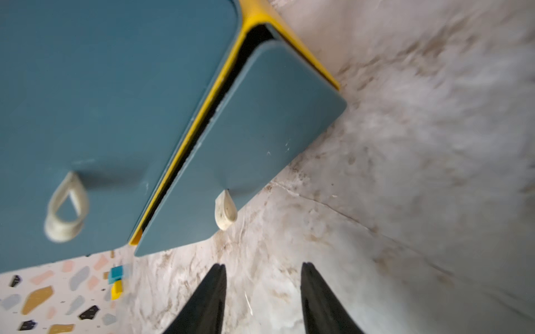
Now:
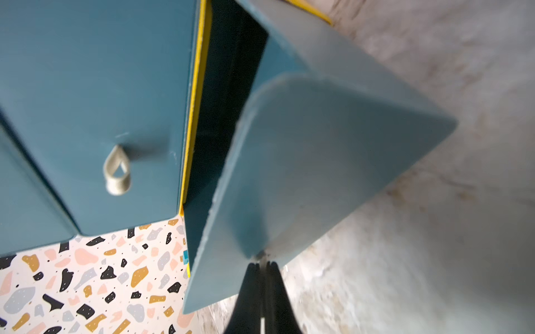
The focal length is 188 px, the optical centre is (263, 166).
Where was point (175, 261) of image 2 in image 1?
[95, 279]
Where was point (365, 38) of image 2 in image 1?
[367, 113]
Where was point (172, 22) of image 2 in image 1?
[195, 57]
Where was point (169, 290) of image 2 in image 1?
[81, 316]
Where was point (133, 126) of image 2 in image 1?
[103, 153]
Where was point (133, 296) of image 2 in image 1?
[23, 327]
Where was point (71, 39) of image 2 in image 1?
[49, 46]
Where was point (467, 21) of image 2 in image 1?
[456, 134]
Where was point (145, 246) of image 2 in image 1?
hidden
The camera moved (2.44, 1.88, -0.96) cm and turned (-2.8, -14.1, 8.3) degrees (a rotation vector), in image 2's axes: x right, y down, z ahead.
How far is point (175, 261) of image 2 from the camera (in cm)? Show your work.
Same point in image 1: (95, 279)
Lens distortion: small, but non-square pixels can throw off triangulation
Depth by eye: about 72.2 cm
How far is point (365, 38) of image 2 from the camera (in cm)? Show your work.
Same point in image 1: (367, 113)
Lens distortion: small, but non-square pixels can throw off triangulation
Depth by eye: about 9.6 cm
